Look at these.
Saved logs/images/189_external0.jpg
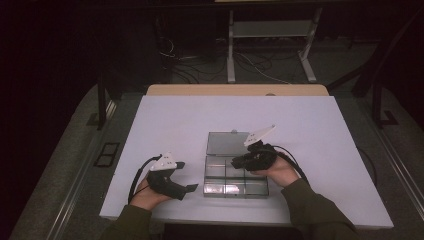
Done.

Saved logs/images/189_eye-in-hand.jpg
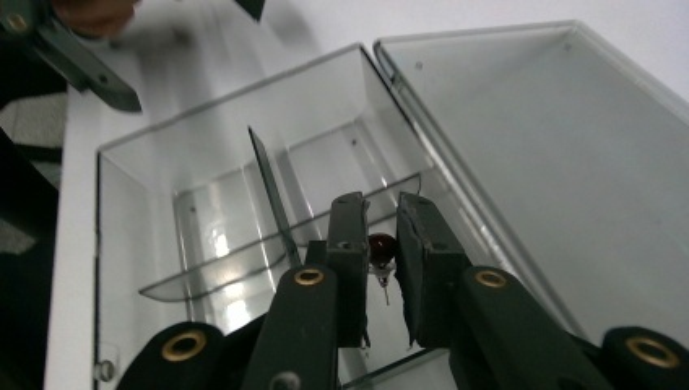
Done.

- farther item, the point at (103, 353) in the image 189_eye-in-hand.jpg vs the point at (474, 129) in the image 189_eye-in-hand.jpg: the point at (474, 129) in the image 189_eye-in-hand.jpg
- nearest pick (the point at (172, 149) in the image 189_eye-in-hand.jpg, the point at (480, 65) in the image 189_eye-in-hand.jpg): the point at (172, 149) in the image 189_eye-in-hand.jpg
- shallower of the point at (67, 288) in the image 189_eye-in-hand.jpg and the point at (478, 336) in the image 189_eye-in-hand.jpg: the point at (478, 336) in the image 189_eye-in-hand.jpg
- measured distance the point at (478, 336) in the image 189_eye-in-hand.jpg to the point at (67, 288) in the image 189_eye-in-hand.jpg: 19.5 centimetres
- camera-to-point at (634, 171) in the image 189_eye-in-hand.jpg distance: 15.1 centimetres
